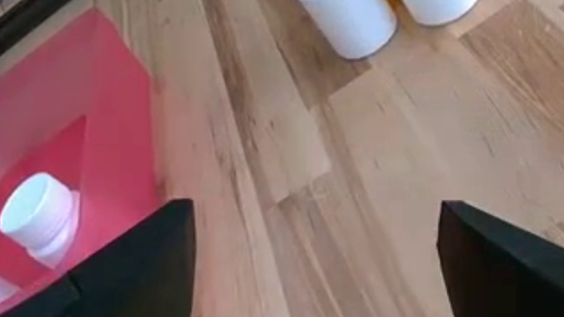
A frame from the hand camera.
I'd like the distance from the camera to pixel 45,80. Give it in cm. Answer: 44.8
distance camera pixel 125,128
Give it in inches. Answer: 14.2
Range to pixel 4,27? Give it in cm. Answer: 73.7
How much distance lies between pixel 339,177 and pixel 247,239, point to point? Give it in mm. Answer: 57
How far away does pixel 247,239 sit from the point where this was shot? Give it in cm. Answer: 29.5
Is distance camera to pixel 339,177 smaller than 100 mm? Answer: No.
